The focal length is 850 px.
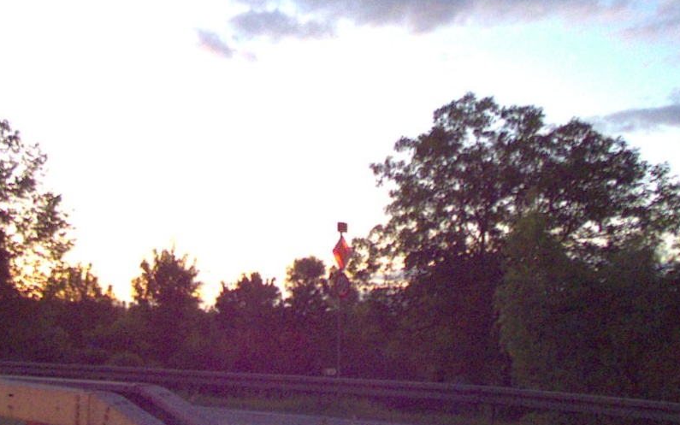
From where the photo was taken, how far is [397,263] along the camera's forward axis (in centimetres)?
3566

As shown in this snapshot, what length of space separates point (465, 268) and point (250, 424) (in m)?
18.1

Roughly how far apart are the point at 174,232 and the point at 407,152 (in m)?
13.5

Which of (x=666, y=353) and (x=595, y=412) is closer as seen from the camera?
(x=595, y=412)

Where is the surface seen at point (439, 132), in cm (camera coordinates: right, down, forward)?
(370, -293, 3407)

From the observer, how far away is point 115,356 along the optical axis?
58689 millimetres

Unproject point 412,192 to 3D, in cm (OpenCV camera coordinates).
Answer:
(286, -70, 3570)

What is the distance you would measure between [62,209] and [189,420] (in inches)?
956

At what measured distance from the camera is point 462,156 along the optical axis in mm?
34672

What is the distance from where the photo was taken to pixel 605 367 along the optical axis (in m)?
18.6

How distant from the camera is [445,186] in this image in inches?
1362

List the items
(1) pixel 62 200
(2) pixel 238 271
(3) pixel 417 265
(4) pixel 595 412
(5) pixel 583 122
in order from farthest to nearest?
(2) pixel 238 271 → (1) pixel 62 200 → (5) pixel 583 122 → (3) pixel 417 265 → (4) pixel 595 412

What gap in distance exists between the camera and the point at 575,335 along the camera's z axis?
19.1m

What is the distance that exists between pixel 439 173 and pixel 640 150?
287 inches

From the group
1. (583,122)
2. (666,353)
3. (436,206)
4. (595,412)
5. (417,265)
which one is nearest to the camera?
(595,412)

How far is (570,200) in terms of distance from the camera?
107 ft

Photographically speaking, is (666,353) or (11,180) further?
(11,180)

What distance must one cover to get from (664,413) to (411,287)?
59.4ft

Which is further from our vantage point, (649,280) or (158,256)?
(158,256)

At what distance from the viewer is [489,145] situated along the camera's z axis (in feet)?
119

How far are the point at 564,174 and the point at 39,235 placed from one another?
20.9 metres

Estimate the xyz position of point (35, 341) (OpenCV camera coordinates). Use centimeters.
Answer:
(-1385, 567, 3722)

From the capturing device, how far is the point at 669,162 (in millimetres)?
19597
